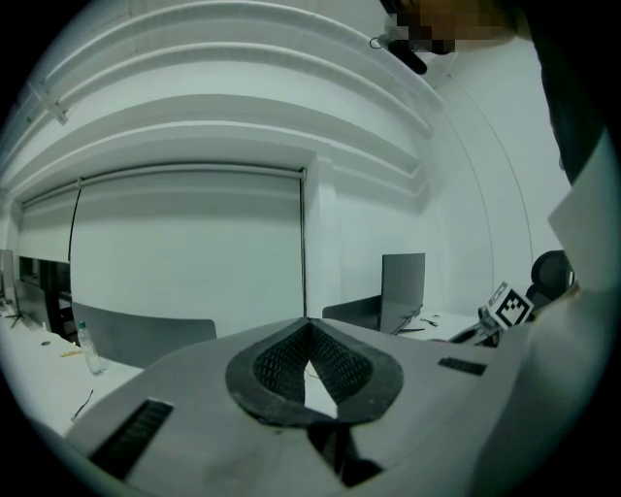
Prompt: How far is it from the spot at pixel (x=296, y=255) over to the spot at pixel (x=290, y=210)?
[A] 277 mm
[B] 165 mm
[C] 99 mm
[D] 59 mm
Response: A

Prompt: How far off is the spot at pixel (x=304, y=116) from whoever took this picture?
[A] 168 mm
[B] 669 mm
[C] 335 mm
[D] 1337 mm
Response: B

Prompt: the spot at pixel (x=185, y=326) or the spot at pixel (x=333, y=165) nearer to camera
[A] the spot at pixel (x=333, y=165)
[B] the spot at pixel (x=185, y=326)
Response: B

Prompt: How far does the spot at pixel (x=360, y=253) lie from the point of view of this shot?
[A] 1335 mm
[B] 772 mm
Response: B

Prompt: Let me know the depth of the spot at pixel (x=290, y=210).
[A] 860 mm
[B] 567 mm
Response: A

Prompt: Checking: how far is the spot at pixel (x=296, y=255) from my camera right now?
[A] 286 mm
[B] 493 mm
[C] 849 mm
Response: C

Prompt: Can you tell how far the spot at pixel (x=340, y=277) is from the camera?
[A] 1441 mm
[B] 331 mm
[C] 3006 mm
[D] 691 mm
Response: D

